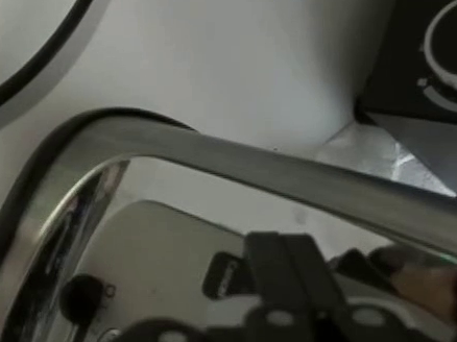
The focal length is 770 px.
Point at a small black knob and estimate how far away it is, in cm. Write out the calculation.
Position in the image: (79, 299)
Opposite edges: (68, 320), (92, 276)
Span in the image = √((92 − 68)² + (320 − 276)²) = 50 px
Real span ≈ 1.3 cm
Distance = focal length × real span ÷ span in the image = 770 × 1.3 ÷ 50 = 20.0 cm
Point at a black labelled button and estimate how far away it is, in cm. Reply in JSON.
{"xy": [223, 273], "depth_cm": 18.7}
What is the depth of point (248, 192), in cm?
19.3
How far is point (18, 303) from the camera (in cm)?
20.4
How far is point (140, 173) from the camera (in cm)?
20.9
